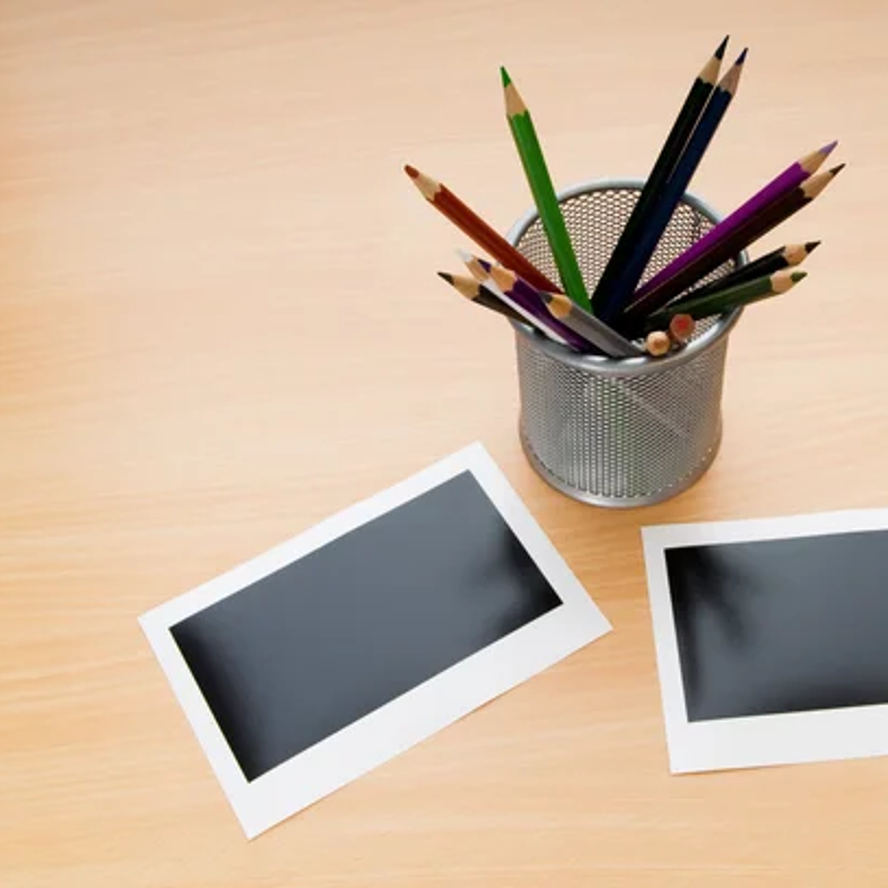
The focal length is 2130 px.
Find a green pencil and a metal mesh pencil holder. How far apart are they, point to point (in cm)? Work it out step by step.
Green pencil: pixel (544, 193), depth ≈ 74.8 cm
Metal mesh pencil holder: pixel (605, 393), depth ≈ 76.8 cm
Gap across the image ≈ 7.3 cm
Depth gap = 76.8 - 74.8 = 2.0 cm
Distance = √(gap across the image² + depth gap²) = √(7.3² + 2.0²) = 7.6 cm
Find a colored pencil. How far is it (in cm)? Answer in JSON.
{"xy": [660, 175], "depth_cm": 75.2}
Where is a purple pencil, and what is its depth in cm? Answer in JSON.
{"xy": [725, 234], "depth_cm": 74.6}
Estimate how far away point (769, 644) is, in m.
0.784
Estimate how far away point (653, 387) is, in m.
0.767
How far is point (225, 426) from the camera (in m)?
0.844
